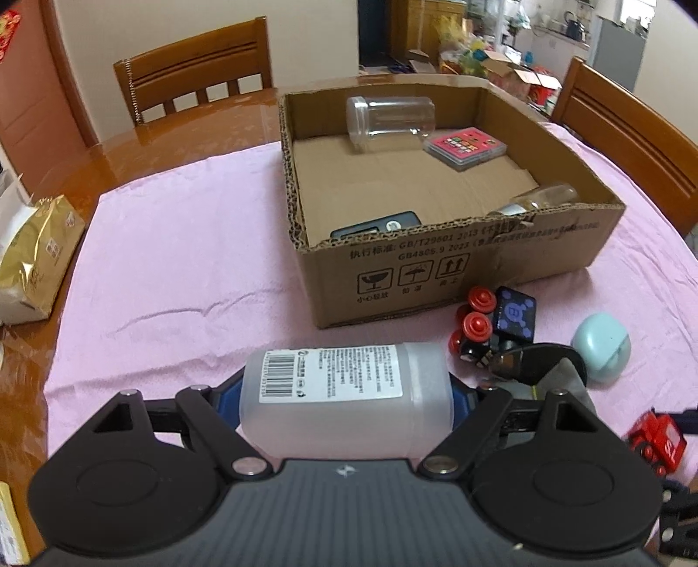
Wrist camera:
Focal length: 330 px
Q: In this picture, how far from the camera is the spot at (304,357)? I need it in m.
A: It's roughly 0.111 m from the lens.
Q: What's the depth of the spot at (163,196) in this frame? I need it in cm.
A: Maybe 31.0 cm.
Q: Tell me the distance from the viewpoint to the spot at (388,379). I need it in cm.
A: It's 10.0 cm away.
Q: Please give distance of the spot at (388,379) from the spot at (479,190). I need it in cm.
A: The distance is about 24.5 cm.
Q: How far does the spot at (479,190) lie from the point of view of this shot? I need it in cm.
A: It's about 27.8 cm away.
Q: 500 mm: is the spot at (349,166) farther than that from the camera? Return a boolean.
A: False
